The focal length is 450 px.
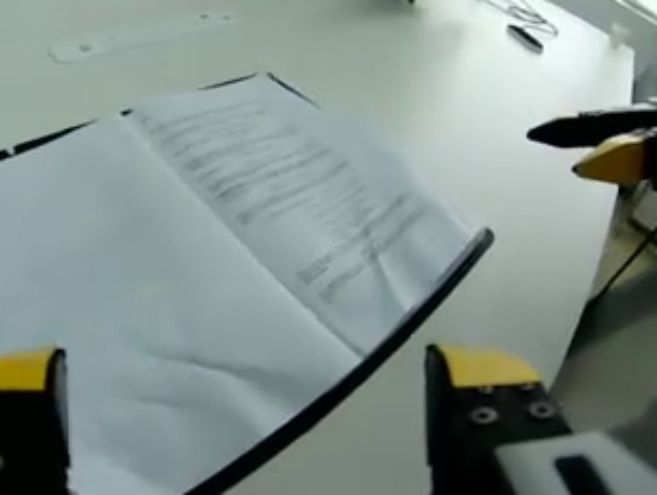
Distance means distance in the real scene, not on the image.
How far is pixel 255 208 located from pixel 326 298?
9.1 centimetres

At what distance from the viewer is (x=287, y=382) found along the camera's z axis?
0.254 m

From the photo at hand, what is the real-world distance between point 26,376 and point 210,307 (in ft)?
0.631

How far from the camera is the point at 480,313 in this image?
1.101 ft

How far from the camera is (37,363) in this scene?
0.087 m

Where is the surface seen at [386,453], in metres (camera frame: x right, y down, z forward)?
(0.038, 0.122, 0.247)

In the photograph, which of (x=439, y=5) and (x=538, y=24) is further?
(x=538, y=24)

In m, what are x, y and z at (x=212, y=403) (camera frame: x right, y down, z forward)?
(-0.059, 0.089, 0.234)

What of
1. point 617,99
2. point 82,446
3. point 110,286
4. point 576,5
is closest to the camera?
point 82,446

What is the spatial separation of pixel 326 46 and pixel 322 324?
1.502ft

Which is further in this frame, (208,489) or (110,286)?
(110,286)

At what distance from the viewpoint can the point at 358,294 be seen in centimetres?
30.7

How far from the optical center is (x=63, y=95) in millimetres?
379

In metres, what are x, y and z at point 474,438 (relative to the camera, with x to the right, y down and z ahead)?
(0.030, 0.039, 0.083)

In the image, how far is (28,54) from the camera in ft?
1.352

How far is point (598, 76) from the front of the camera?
92.2cm

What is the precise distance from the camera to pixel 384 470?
239 mm

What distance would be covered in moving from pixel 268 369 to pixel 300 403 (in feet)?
0.091

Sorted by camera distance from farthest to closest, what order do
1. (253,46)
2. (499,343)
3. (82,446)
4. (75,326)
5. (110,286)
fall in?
(253,46)
(499,343)
(110,286)
(75,326)
(82,446)

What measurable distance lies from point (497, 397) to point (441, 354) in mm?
23

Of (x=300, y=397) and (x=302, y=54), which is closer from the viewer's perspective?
(x=300, y=397)

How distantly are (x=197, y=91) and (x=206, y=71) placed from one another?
59 mm

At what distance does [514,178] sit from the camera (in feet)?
1.571
